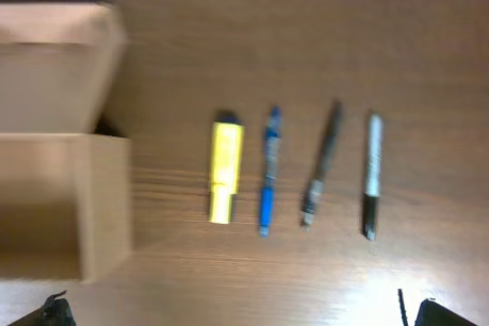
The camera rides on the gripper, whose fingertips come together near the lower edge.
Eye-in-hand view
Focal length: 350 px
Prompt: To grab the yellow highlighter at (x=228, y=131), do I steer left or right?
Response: left

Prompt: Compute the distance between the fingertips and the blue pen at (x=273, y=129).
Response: about 0.303 meters

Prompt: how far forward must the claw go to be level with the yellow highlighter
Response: about 0.293 meters

